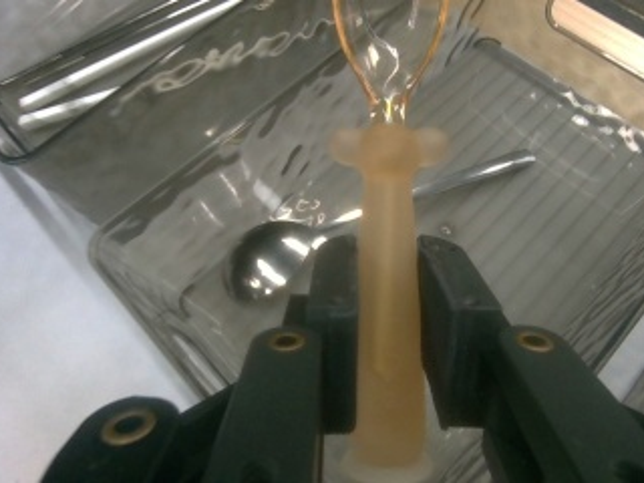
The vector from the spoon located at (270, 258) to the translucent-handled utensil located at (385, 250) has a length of 0.15 m.
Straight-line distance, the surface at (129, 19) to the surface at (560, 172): 0.30 m.
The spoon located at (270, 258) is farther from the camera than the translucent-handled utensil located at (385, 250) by 0.14 m.
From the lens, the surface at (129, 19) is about 0.31 m away.
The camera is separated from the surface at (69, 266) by 0.24 m.
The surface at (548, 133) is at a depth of 0.25 m.
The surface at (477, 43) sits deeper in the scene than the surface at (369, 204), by 0.19 m.
